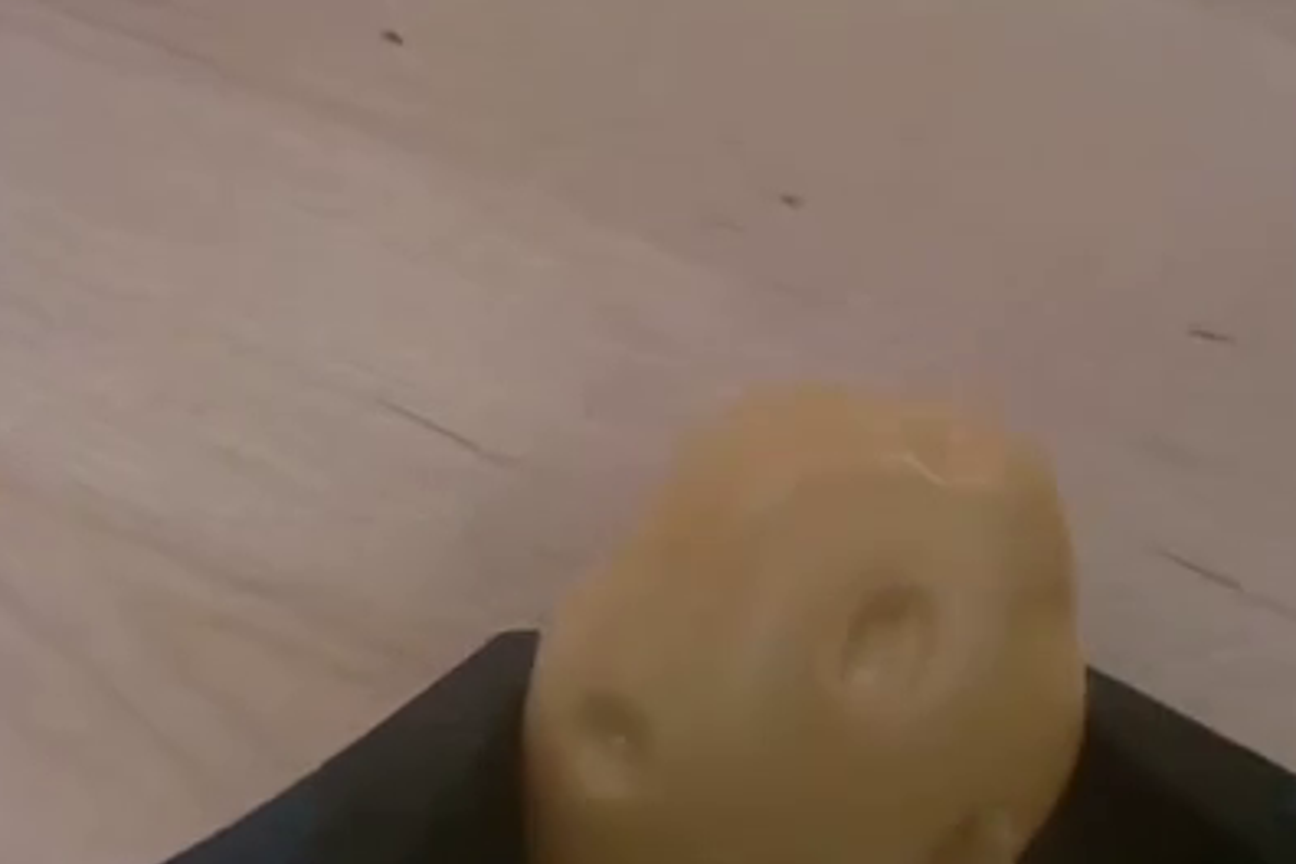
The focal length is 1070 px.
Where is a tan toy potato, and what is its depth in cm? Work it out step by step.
Position in the image: (803, 728)
Edges: (613, 559), (1008, 861)
Apparent size = sqrt((1008 - 613)**2 + (861 - 559)**2) = 497 px
Actual size ~ 4.3 cm
Depth = focal length * actual size / apparent size = 1070 * 4.3 / 497 = 9.3 cm
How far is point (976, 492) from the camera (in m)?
0.088
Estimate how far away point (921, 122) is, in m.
0.113
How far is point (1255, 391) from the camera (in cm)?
11.1
